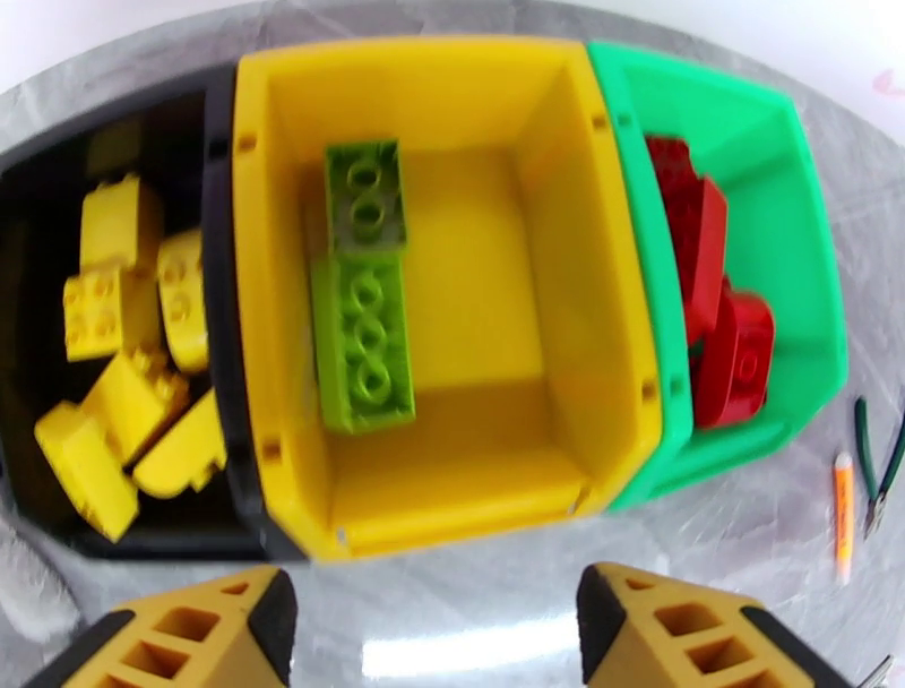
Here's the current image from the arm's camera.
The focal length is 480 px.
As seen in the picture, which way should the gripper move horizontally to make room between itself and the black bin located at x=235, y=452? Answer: right
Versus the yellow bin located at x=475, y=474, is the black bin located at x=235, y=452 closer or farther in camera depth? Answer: closer
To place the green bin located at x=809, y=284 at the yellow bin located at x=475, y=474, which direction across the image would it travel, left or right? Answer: left
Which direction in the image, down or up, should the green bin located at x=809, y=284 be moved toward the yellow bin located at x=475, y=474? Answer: down
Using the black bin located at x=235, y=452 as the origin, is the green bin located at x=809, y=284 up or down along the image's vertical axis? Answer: up
